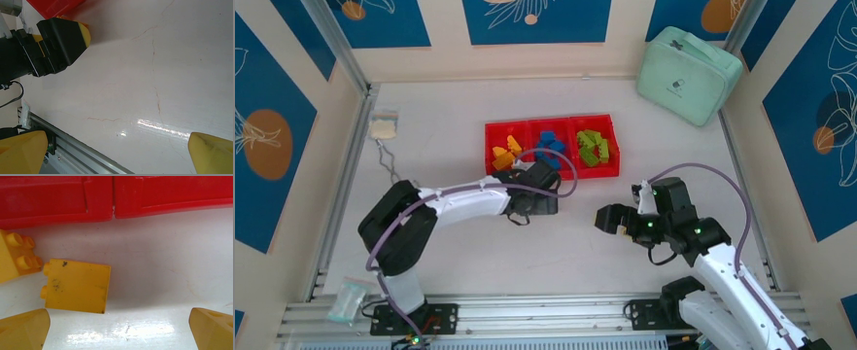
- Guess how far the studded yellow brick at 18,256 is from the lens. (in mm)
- About 92 mm.
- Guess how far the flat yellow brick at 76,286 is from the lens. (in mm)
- About 92 mm.
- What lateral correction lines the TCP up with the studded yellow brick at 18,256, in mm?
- 65 mm left.
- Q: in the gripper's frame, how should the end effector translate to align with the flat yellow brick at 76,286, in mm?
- 27 mm left, then 19 mm up.
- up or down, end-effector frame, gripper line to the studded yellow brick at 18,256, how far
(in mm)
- 36 mm up.
